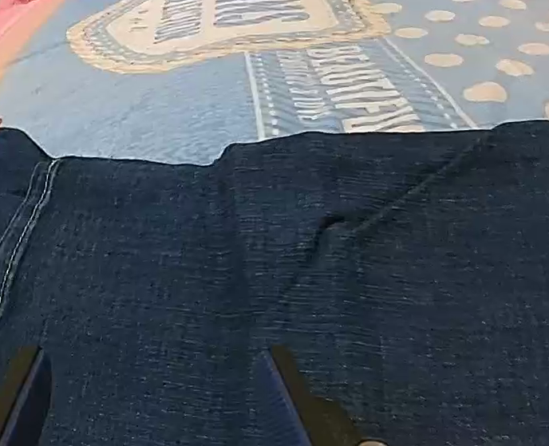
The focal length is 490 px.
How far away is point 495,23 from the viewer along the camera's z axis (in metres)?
0.399

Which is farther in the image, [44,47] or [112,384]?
[44,47]

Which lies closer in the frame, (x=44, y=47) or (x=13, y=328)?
(x=13, y=328)

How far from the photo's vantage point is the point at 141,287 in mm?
210

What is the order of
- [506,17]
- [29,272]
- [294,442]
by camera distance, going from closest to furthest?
[294,442] < [29,272] < [506,17]

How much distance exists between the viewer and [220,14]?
0.504 meters

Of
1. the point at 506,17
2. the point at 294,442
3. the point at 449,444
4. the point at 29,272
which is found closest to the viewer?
the point at 294,442

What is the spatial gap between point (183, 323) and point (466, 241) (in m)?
0.124

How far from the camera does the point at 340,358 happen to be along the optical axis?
0.173m

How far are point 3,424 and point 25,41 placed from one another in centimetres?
58.4

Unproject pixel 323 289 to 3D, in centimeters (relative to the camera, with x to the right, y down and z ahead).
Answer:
(2.0, 2.5, 19.1)

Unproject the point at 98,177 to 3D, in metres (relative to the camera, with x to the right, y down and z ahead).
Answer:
(-0.095, -0.025, 0.254)

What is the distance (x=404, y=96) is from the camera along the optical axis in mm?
317

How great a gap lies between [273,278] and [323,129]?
12.8 centimetres

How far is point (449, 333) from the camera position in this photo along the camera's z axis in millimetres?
179

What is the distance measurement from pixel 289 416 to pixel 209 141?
0.755ft

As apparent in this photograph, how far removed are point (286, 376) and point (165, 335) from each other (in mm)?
102

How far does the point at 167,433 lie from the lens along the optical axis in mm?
165

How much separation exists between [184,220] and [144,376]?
0.079 m

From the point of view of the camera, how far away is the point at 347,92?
33.1cm

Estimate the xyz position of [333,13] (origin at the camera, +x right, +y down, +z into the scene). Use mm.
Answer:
(67, -207, 462)

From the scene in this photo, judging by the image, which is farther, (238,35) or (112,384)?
(238,35)

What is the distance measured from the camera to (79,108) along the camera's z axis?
1.212 feet
